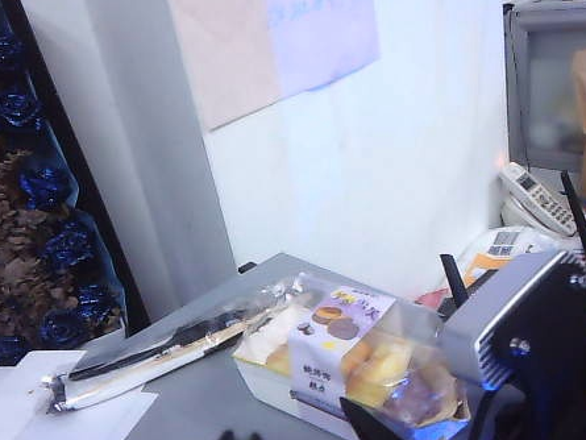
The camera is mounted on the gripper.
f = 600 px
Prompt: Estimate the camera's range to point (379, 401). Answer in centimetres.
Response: Roughly 31.4 cm.

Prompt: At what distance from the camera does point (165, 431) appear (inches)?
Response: It's roughly 15.4 in from the lens.

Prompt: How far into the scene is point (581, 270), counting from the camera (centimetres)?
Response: Depth: 24.6 cm.

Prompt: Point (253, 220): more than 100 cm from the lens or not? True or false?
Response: False.

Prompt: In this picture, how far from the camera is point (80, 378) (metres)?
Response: 0.447 m or so.

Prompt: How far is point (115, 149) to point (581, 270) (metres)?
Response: I get 0.640 m.

